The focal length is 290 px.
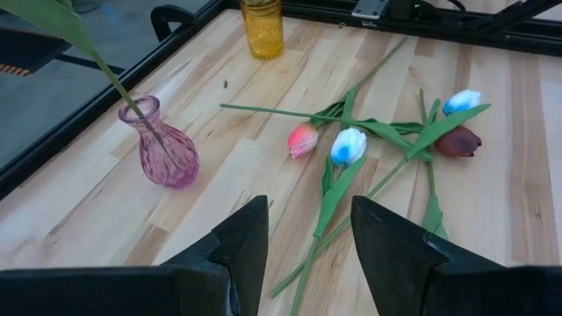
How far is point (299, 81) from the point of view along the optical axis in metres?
0.445

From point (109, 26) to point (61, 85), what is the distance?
0.821 meters

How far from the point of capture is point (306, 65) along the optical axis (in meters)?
0.470

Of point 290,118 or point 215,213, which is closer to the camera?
point 215,213

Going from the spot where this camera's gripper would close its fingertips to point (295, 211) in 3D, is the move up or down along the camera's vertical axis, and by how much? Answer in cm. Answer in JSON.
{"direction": "down", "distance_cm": 3.6}

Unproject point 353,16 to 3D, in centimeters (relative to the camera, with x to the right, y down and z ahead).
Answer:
(12.8, -26.6, 52.1)

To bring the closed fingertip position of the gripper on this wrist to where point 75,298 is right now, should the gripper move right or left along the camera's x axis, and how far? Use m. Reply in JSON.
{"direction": "left", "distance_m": 0.037}

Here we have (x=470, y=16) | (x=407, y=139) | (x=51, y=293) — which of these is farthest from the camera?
(x=470, y=16)

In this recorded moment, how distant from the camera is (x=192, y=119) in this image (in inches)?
16.16

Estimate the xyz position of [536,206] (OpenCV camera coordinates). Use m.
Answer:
(0.262, 0.048, 0.291)

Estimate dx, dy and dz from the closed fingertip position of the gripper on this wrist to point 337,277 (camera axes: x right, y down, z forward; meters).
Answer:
(0.040, 0.090, 0.154)

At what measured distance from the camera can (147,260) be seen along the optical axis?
11.30 inches

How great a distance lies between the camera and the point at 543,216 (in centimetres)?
28.5

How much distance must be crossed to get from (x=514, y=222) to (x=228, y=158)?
31.8 centimetres

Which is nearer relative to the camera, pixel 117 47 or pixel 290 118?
pixel 290 118

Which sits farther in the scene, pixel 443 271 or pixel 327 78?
pixel 327 78

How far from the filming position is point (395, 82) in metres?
0.428

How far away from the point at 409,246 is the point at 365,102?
0.365 m

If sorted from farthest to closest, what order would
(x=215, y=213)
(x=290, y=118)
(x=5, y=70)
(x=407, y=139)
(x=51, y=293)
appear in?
(x=5, y=70)
(x=290, y=118)
(x=407, y=139)
(x=215, y=213)
(x=51, y=293)

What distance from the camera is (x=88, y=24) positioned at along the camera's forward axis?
8.334ft

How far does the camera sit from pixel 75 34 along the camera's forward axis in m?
0.166

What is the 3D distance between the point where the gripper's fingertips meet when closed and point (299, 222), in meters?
0.197

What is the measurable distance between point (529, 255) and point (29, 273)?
13.94 inches

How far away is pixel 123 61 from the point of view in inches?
83.07

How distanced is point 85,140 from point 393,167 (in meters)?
0.418

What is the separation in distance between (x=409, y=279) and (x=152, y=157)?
28.3 centimetres

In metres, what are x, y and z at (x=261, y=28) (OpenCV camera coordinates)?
(-0.036, -0.211, 0.452)
